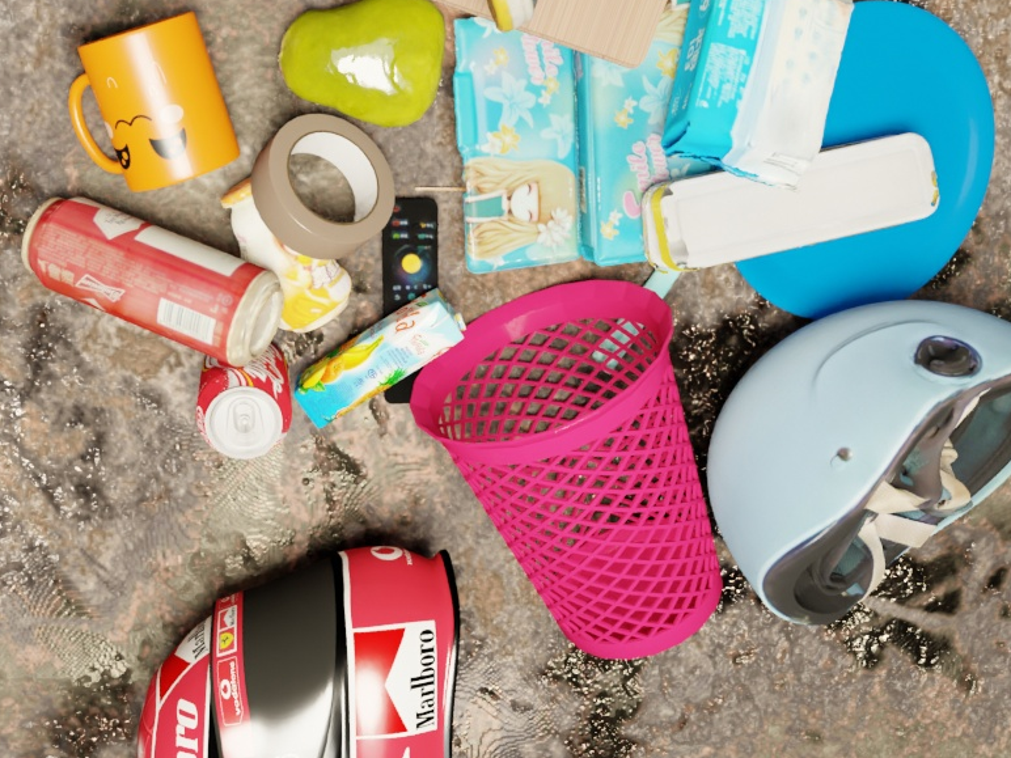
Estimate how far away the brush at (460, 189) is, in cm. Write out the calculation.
Edges: (413, 187), (573, 203)
Real size parallel to the image plane ≈ 11.4 cm
Size in the image = √((573 − 413)² + (203 − 187)²) = 161 px
Focal length ≈ 1200 px
Distance = focal length × real size ÷ size in the image = 1200 × 11.4 ÷ 161 = 85.0 cm
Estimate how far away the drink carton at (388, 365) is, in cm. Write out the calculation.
Edges: (299, 405), (455, 310)
Real size parallel to the image plane ≈ 12.9 cm
Size in the image = √((455 − 299)² + (405 − 310)²) = 183 px
Distance = focal length × real size ÷ size in the image = 1200 × 12.9 ÷ 183 = 84.6 cm
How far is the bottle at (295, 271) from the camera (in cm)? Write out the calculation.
Edges: (245, 178), (325, 324)
Real size parallel to the image plane ≈ 11.5 cm
Size in the image = √((325 − 245)² + (324 − 178)²) = 166 px
Distance = focal length × real size ÷ size in the image = 1200 × 11.5 ÷ 166 = 83.1 cm
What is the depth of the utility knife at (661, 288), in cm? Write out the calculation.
Edges: (667, 269), (600, 360)
Real size parallel to the image plane ≈ 8.3 cm
Size in the image = √((667 − 600)² + (360 − 269)²) = 113 px
Distance = focal length × real size ÷ size in the image = 1200 × 8.3 ÷ 113 = 88.1 cm
